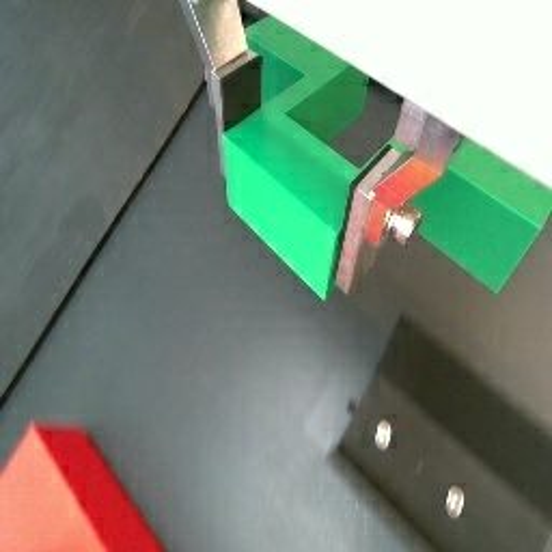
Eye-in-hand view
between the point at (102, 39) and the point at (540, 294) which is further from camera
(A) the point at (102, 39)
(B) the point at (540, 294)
A
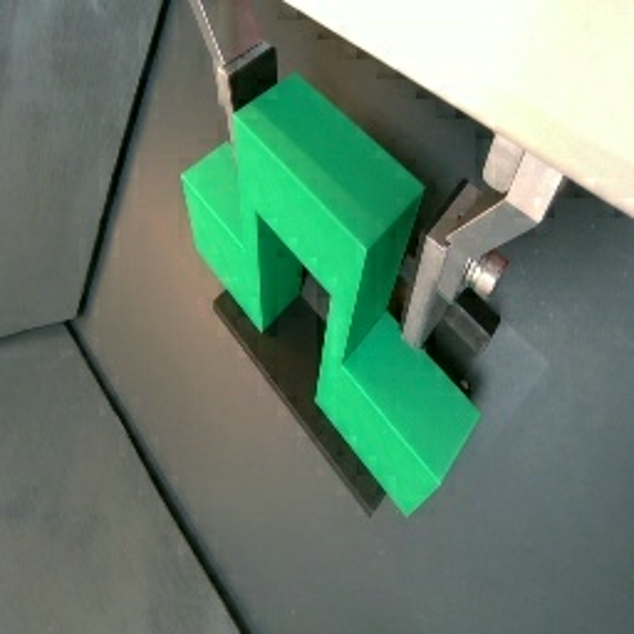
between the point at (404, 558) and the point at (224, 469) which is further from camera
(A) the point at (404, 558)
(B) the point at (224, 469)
B
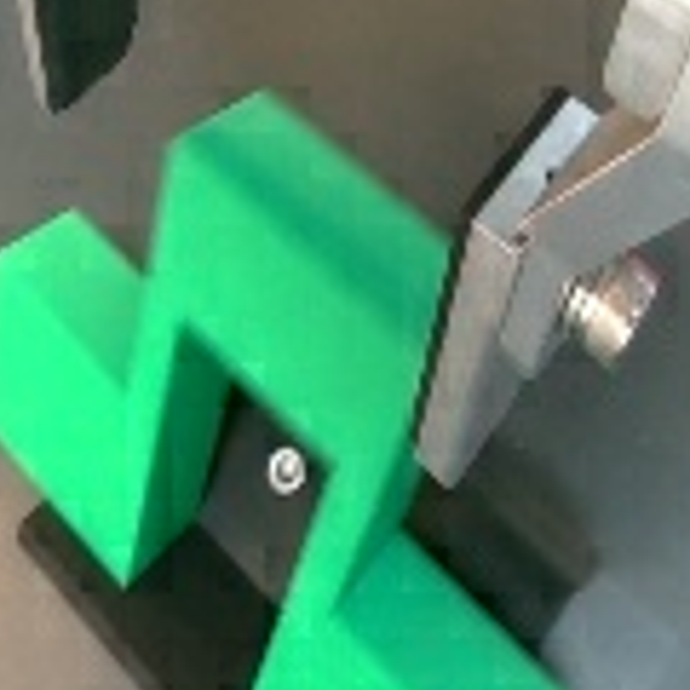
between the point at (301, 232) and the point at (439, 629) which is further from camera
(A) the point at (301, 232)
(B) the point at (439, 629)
B
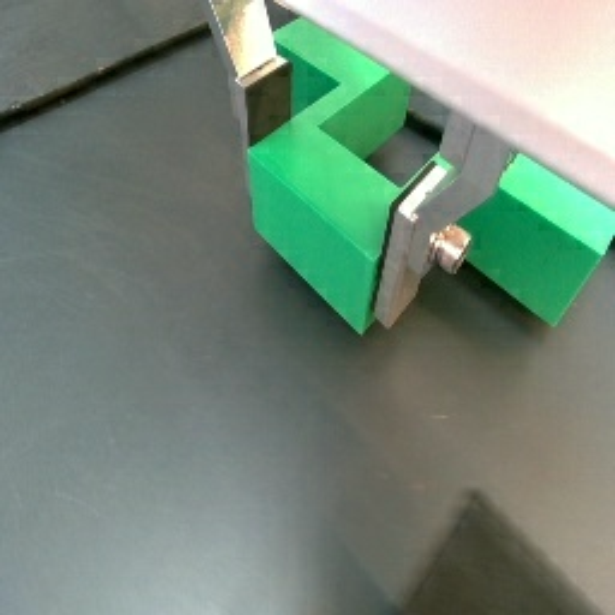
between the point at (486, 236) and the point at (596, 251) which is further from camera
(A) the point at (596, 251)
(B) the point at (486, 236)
B
